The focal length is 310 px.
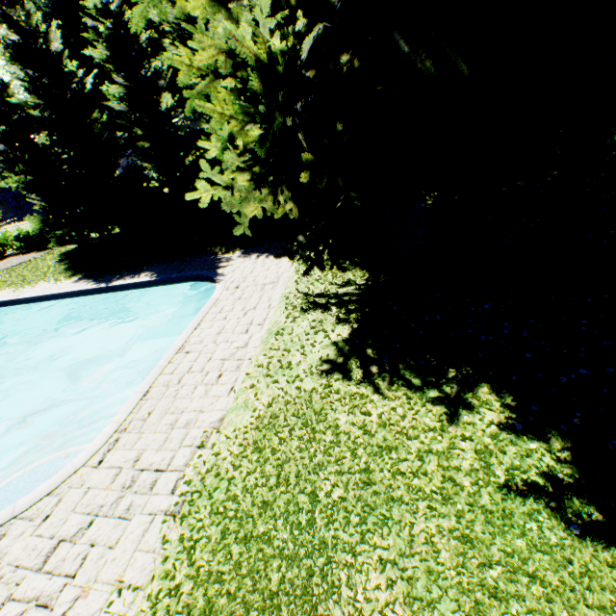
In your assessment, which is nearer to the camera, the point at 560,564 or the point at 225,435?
the point at 560,564

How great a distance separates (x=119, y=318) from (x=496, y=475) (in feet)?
54.2

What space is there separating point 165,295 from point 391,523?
13.1 m

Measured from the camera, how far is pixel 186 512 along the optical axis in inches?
181

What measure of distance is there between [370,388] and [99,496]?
497 centimetres

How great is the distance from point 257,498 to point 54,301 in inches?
653

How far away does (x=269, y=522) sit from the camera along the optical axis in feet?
13.7

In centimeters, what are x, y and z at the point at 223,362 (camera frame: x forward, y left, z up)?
(748, 205, -132)

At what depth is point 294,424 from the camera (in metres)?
5.46

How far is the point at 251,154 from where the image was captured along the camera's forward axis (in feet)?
24.1

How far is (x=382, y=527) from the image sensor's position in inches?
152

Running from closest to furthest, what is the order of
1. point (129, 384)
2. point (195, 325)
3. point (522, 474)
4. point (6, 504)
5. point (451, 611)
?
point (451, 611) → point (522, 474) → point (6, 504) → point (195, 325) → point (129, 384)

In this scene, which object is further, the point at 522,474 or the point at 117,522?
the point at 117,522

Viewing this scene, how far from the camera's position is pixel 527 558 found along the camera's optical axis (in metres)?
3.33

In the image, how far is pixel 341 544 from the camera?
3.84 m

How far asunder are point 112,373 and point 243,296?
6557mm

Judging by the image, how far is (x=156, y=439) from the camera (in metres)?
5.92

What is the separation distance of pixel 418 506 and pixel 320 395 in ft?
8.11

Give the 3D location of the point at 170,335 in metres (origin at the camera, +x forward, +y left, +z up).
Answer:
(13.48, 6.00, -1.20)

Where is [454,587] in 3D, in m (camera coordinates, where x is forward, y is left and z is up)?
(3.25, -1.55, -2.95)

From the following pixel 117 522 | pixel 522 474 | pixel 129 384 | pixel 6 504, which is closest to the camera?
pixel 522 474

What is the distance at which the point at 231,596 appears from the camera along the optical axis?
3.58 m

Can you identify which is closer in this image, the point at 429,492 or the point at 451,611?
the point at 451,611
